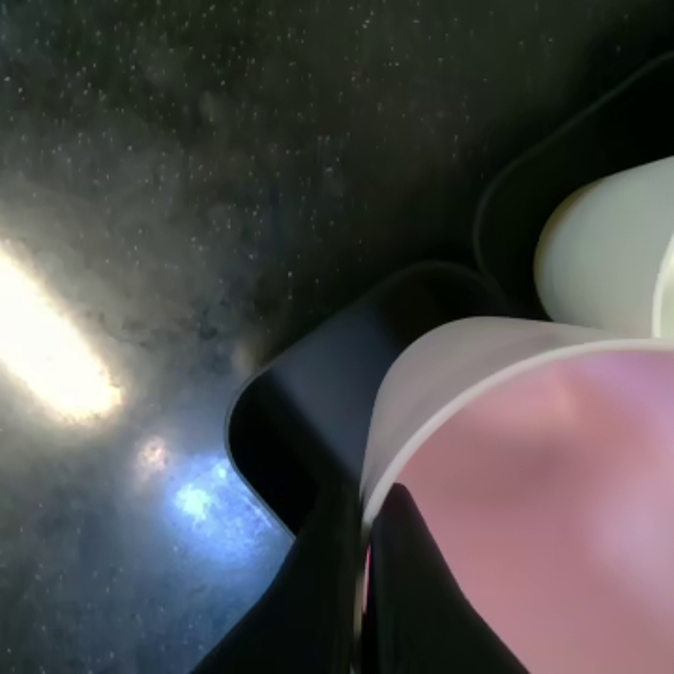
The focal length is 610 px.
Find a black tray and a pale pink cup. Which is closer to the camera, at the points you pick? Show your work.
Black tray: pixel (300, 410), depth ≈ 21.7 cm
Pale pink cup: pixel (641, 493), depth ≈ 12.8 cm
Comparison: 12.8 < 21.7
Closer to the camera: pale pink cup
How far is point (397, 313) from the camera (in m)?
0.217
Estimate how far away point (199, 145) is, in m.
0.200
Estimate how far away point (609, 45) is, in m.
0.219
